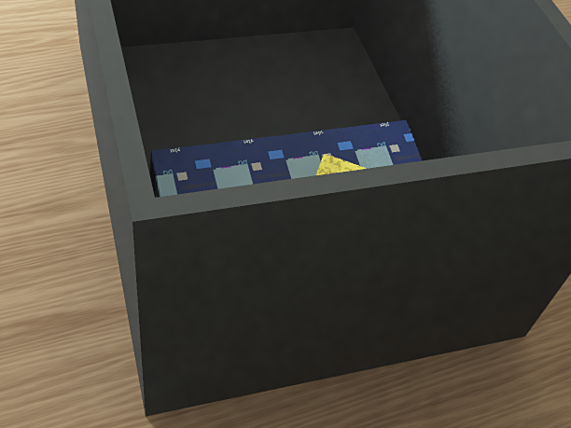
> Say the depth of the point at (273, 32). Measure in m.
approx. 0.795 meters
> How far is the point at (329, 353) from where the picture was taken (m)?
approx. 0.528 meters
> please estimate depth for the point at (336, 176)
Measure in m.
approx. 0.388 meters
